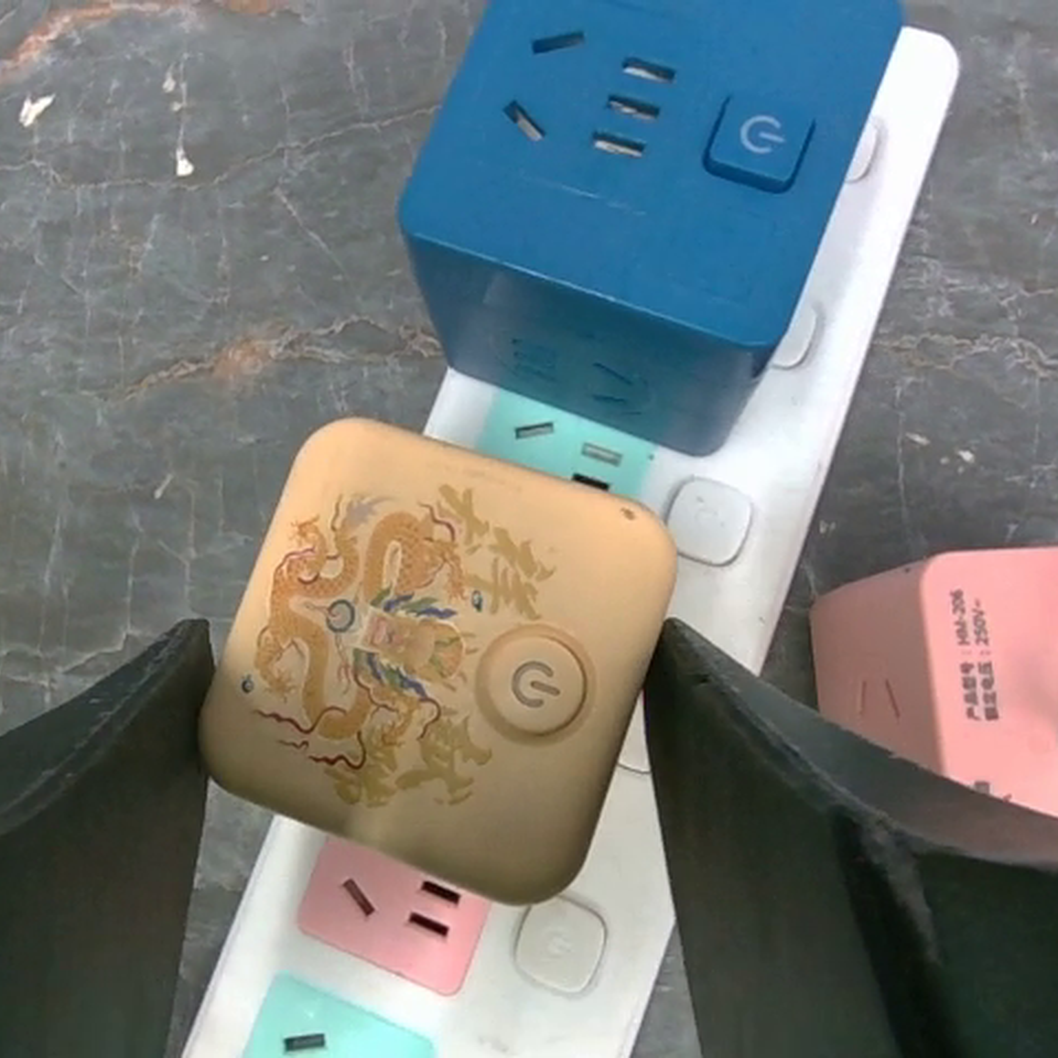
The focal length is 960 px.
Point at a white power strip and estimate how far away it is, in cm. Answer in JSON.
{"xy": [547, 1001], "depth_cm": 17.3}
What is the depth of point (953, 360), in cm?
21.3
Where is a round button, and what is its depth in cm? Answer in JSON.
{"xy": [534, 673], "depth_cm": 12.4}
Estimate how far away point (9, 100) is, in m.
0.26
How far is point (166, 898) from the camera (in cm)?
11.4
